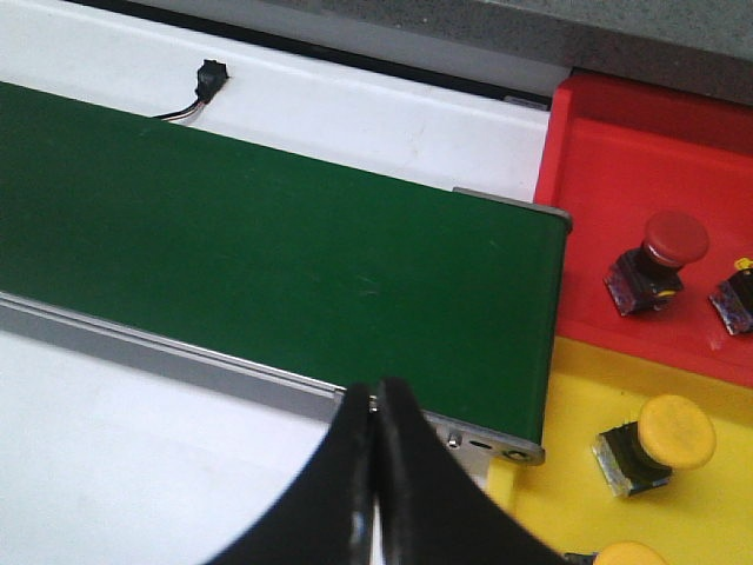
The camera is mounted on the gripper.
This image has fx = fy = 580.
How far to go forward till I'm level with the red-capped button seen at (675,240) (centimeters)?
23.7 cm

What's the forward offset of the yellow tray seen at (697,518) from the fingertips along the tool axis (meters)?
0.170 m

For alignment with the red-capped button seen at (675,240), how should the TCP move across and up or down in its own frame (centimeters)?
Right by 17.7 cm; down by 3.6 cm

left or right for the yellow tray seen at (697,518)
Right

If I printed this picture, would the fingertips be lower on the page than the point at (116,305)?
Yes

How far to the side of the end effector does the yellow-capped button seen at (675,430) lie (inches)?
Right by 5.8 in

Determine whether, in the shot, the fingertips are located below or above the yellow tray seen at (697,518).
Above

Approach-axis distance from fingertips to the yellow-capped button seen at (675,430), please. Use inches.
5.8 in

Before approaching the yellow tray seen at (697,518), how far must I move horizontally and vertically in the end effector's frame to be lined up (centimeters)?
Right by 18.4 cm; down by 18.4 cm

